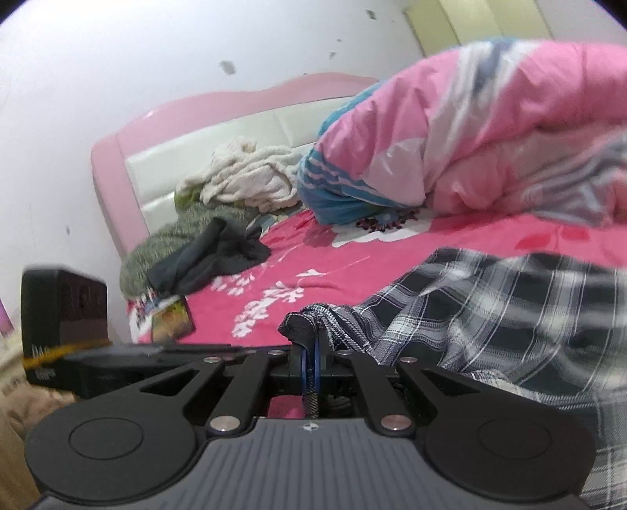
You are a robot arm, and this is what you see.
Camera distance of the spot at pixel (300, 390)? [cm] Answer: 9.1 cm
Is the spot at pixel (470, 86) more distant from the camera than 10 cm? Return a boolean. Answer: true
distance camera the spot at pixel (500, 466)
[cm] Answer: 3.7 cm
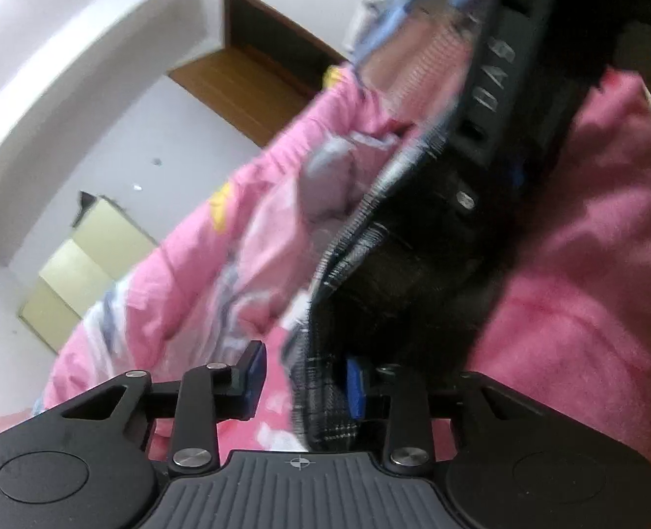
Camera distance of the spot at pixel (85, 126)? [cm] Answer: 230.0 cm
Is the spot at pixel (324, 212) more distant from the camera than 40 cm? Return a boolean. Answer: true
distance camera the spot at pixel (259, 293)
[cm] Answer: 61.3 cm
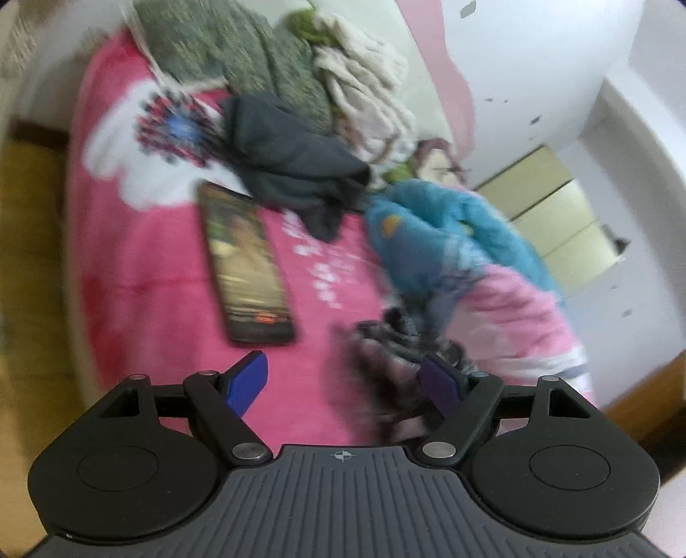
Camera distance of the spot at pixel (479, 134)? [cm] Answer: 154.8 cm
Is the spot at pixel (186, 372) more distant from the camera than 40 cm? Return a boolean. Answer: false
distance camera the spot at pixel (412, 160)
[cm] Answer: 90.4 cm
